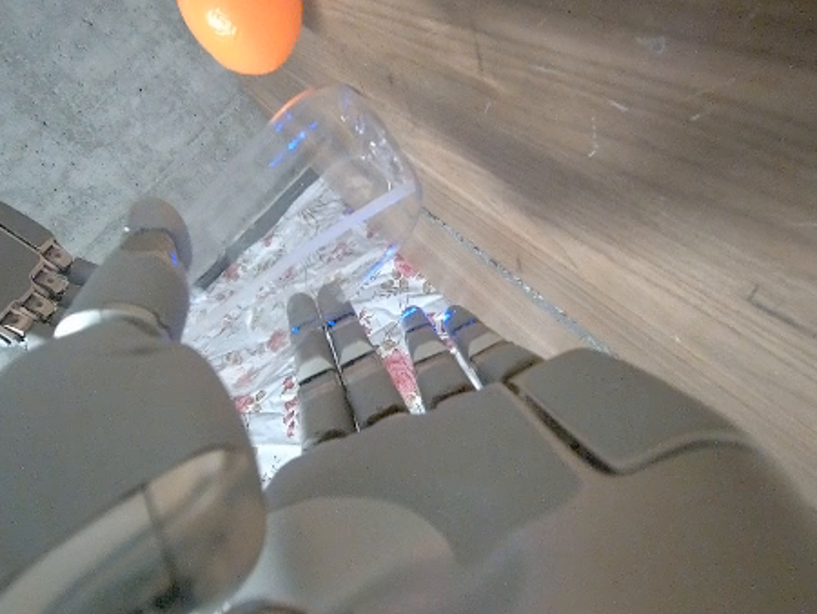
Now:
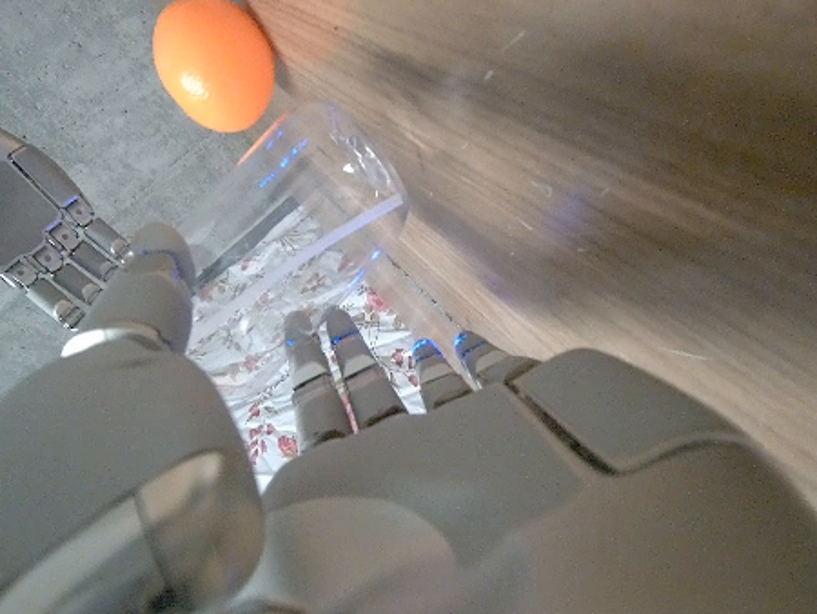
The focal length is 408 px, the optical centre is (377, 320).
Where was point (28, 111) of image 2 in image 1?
[46, 97]
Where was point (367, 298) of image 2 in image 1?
[395, 265]
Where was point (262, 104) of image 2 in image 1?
[291, 42]
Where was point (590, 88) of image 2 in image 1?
out of view
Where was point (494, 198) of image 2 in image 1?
[575, 88]
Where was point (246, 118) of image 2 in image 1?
[275, 59]
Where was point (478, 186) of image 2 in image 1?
[554, 77]
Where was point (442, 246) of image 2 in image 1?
[494, 174]
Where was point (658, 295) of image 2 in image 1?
[802, 154]
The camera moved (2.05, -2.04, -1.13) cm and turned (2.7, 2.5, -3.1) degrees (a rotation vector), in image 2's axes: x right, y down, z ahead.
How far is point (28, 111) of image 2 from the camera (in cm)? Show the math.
In image 1: (46, 97)
Lens distortion: small, but non-square pixels can throw off triangulation
Depth by eye: about 68.1 cm
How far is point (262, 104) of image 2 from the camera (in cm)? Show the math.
In image 1: (291, 42)
Lens distortion: small, but non-square pixels can throw off triangulation
Depth by eye: about 28.4 cm
